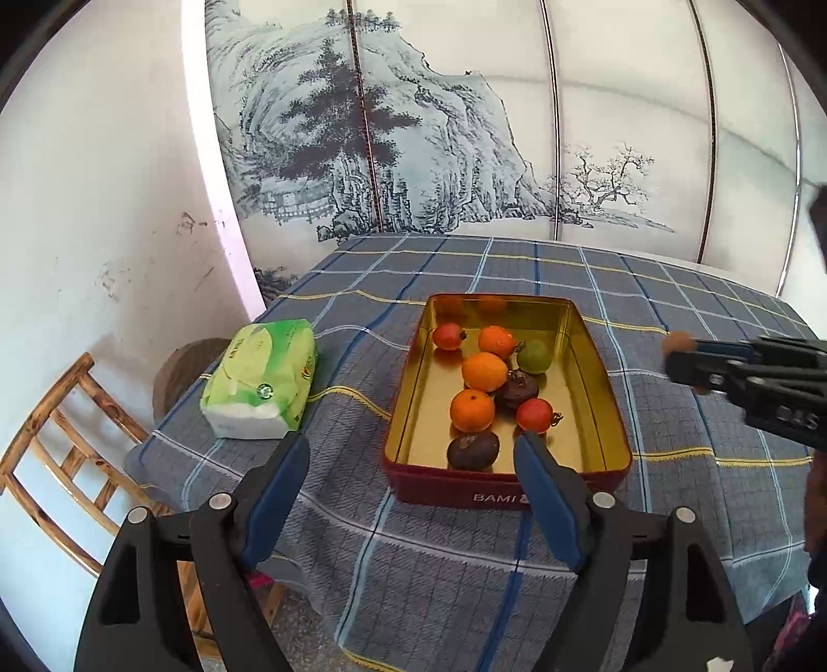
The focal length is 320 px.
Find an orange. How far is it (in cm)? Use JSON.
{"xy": [472, 407], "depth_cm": 25.6}
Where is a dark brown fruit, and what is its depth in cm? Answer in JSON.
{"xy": [469, 451], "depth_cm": 22.2}
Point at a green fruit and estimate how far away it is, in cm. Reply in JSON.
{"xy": [532, 357], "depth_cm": 30.3}
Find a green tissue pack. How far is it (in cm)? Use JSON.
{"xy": [257, 393], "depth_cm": 27.0}
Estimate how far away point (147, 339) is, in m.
0.686
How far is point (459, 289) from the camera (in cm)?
49.1
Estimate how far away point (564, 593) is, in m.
0.145
